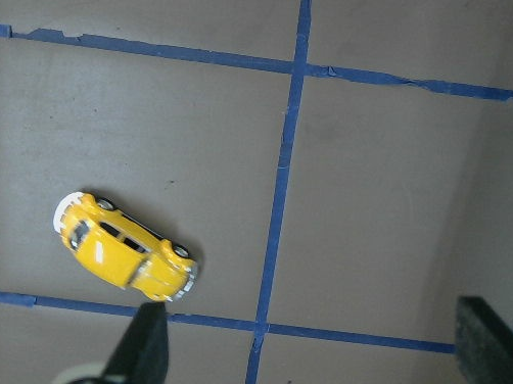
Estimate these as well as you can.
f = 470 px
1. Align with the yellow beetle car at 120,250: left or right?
left
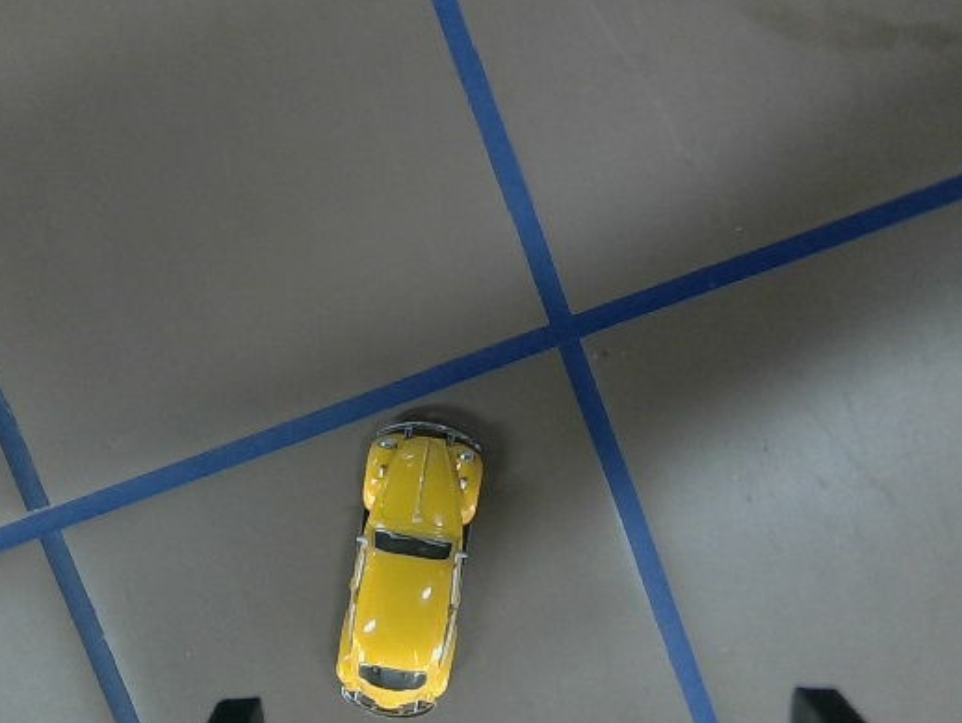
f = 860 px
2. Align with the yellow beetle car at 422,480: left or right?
left
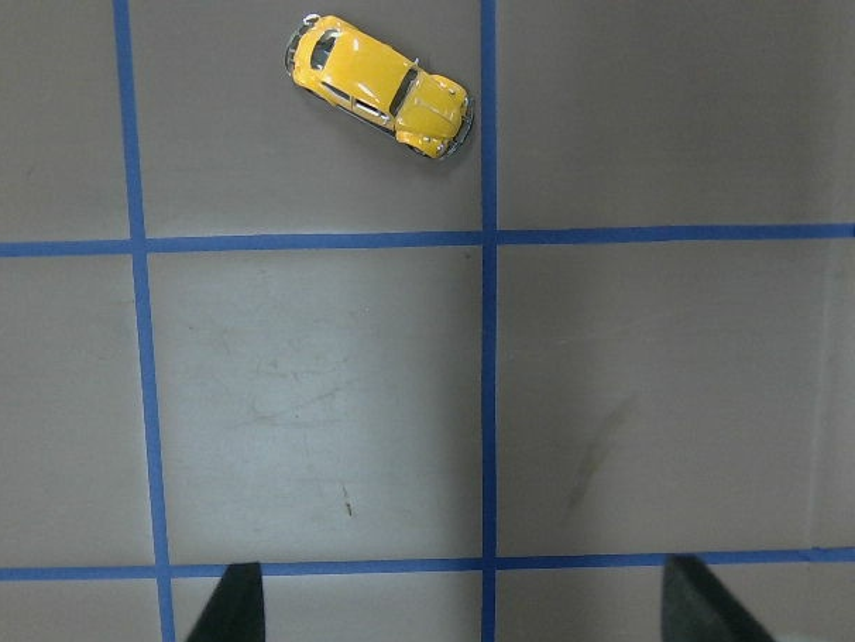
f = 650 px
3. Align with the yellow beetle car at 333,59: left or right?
left
